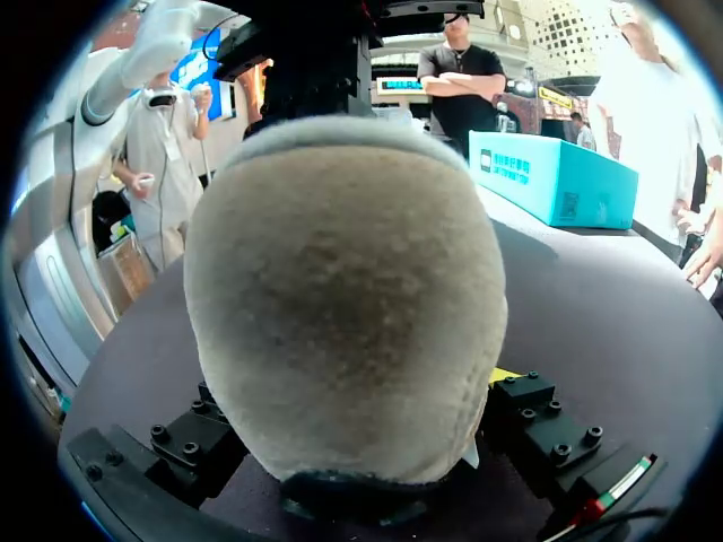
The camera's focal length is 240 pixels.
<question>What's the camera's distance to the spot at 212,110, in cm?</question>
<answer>It's 241.0 cm away.</answer>
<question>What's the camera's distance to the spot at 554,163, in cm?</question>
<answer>It's 25.1 cm away.</answer>
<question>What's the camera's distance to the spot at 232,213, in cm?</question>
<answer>It's 4.1 cm away.</answer>
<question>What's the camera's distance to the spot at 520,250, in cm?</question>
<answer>It's 24.2 cm away.</answer>
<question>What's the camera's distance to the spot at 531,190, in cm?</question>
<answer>It's 32.8 cm away.</answer>
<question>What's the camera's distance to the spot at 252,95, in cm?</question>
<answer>It's 307.9 cm away.</answer>
